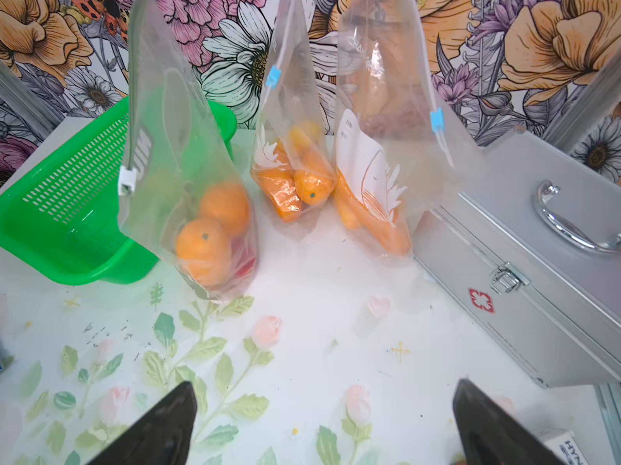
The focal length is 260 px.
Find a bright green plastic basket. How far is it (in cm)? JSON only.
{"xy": [52, 221], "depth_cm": 45.0}
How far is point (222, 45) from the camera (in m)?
0.488
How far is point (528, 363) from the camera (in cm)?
34.2
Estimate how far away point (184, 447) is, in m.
0.086
